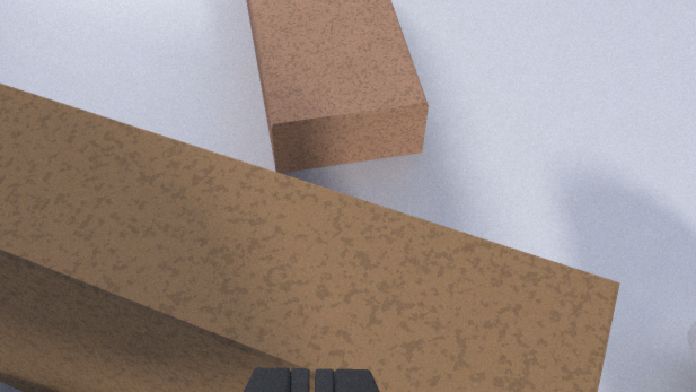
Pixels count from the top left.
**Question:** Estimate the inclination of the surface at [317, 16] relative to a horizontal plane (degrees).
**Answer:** 0

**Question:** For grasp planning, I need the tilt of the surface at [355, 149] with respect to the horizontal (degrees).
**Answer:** 90

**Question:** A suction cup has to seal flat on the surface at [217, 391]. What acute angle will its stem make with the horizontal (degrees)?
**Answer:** 0

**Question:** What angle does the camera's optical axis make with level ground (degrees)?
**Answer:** 53

